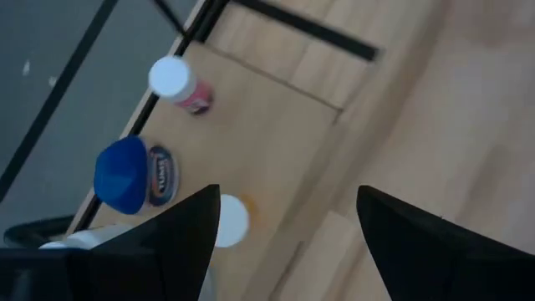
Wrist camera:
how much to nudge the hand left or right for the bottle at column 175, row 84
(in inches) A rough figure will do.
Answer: 4in left
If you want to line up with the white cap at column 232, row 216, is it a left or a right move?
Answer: left
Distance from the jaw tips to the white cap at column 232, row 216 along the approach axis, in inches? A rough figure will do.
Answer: approx. 4in
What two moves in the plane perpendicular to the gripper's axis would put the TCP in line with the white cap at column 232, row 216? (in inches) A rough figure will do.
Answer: 2in left, then 3in down
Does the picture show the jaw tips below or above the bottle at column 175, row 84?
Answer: below
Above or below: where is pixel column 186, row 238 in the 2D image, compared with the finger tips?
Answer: below
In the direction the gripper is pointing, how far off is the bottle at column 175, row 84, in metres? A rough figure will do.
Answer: approx. 0.15m
